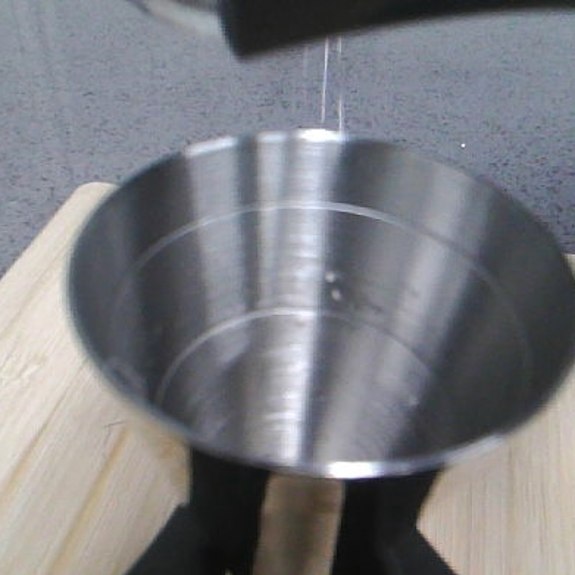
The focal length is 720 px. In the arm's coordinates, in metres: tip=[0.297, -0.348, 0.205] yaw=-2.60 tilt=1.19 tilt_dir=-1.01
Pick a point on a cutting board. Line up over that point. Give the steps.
Cutting board: pixel (11, 488)
Spot straight below the gripper: (288, 529)
Gap right in the picture ≈ -0.078 m
Gap up in the picture ≈ 0.056 m
Picture right, in the arm's axes = (cos(yaw), sin(yaw)) = (cos(-2.60), sin(-2.60)) = (-0.857, -0.516)
Picture up, in the arm's axes = (-sin(yaw), cos(yaw)) = (0.516, -0.857)
Move = gap right × picture right + gap up × picture up = -0.078 × (-0.857, -0.516) + 0.056 × (0.516, -0.857) = (0.096, -0.008) m
New position = tip + move = (0.297, -0.348) + (0.096, -0.008) = (0.393, -0.356) m
Distance to move = √(0.096² + (-0.008)²) = 0.096 m
Lined up before moving (within 0.02 m)? 0.096 ≥ 0.02, so no
